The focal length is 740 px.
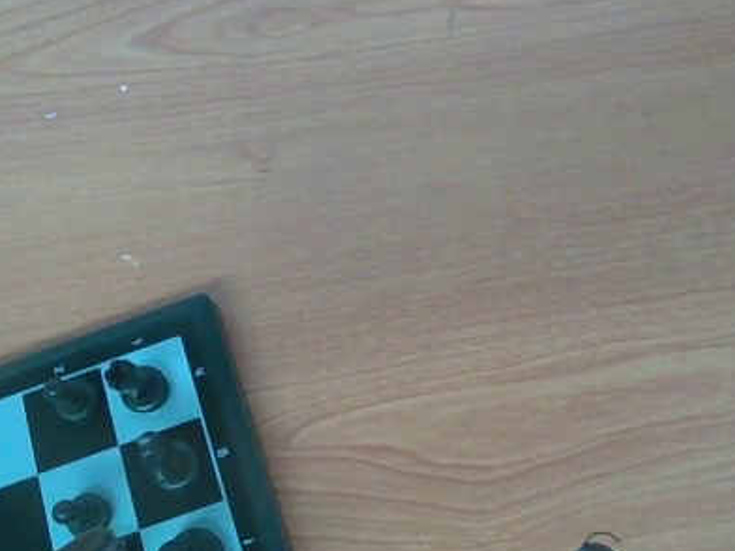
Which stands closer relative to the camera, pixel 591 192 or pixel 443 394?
pixel 443 394

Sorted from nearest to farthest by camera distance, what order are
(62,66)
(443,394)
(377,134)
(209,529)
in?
(209,529) → (443,394) → (377,134) → (62,66)

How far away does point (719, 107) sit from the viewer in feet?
1.035

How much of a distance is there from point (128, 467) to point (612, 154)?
22.8cm

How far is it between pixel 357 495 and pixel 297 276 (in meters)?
0.090

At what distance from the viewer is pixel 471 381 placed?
279 millimetres

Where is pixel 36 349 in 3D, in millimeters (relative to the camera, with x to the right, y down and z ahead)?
(-135, 30, 293)

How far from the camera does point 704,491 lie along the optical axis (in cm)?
26.0

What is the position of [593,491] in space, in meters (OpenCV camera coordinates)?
(0.081, 0.078, 0.262)

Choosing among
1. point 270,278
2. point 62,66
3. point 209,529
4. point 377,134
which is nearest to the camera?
point 209,529

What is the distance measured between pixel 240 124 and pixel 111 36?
0.272 ft

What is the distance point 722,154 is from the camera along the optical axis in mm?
307

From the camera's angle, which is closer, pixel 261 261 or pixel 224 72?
pixel 261 261

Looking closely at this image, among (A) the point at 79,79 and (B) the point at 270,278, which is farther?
(A) the point at 79,79

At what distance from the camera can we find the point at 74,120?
0.332 meters

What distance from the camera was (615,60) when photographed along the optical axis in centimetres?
32.6

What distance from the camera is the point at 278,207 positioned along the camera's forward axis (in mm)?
310

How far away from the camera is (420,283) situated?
294 millimetres

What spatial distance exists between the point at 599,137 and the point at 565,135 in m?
0.014

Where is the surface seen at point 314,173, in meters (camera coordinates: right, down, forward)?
(-0.023, -0.043, 0.315)

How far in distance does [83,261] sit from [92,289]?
1.4cm

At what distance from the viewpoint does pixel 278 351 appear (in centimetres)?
28.7
